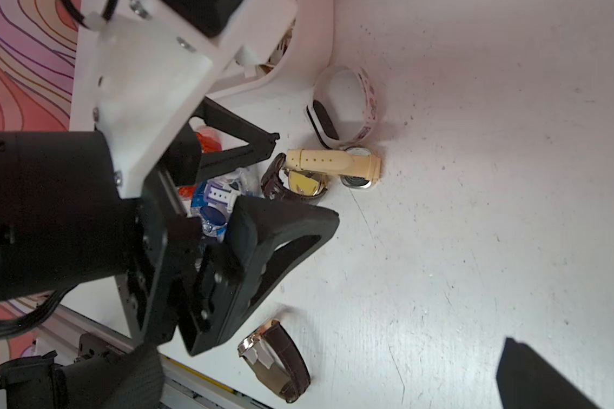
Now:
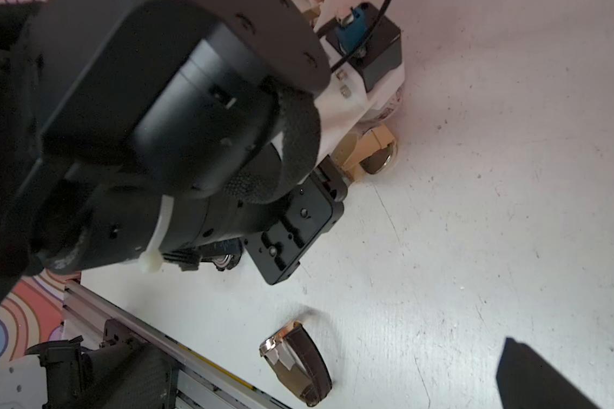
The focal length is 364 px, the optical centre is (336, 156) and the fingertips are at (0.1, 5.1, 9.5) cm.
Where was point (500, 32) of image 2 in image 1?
[458, 31]
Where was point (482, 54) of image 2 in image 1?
[443, 53]
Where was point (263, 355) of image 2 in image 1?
[241, 355]
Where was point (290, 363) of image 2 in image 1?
[269, 362]
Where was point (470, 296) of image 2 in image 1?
[438, 283]
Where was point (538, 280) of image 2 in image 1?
[499, 263]
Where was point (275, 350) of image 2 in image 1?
[253, 350]
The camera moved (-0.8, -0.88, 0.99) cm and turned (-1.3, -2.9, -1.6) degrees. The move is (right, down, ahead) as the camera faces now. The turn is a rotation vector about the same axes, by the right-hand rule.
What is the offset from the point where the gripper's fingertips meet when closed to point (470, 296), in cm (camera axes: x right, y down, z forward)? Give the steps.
Match in image 1: (438, 283)
Lens distortion: small
Without the rotation = (438, 283) rotated by (1.3, 2.9, 1.6) degrees = (454, 279)
Parallax in y = 279 − 296 = -17 px
Pixels from centre = 279 − 156 = 123 px
Depth = (focal length × move down − pixels from centre × move ahead) ÷ parallax = (364 × (-0.88) − 123 × 0.99) ÷ (-17) = (-320.32 − 121.77) ÷ (-17) = -442.09 ÷ (-17) = 26.0 cm
Right of the camera ≈ 9.6 cm
Down from the camera ≈ 9.4 cm
From the fingertips = (right, down, depth) − fingertips = (9.6, 9.4, 26.0) − (0.1, 5.1, 9.5) = (9.5, 4.3, 16.5) cm
Between the fingers? no
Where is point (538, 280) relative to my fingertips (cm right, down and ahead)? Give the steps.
Match in image 1: (499, 263)
Lens distortion: small
Without the rotation = (499, 263) rotated by (1.3, 2.9, 1.6) degrees = (517, 261)
Parallax in x = 517 − 538 = -21 px
Pixels from centre = 517 − 336 = 181 px
Depth = (focal length × move right − pixels from centre × move ahead) ÷ parallax = (364 × (-0.8) − 181 × 0.99) ÷ (-21) = (-291.2 − 179.19) ÷ (-21) = -470.39 ÷ (-21) = 22.4 cm
Right of the camera ≈ 12.5 cm
Down from the camera ≈ 7.1 cm
From the fingertips = (right, down, depth) − fingertips = (12.5, 7.1, 22.4) − (0.1, 5.1, 9.5) = (12.4, 2.0, 12.9) cm
Between the fingers? no
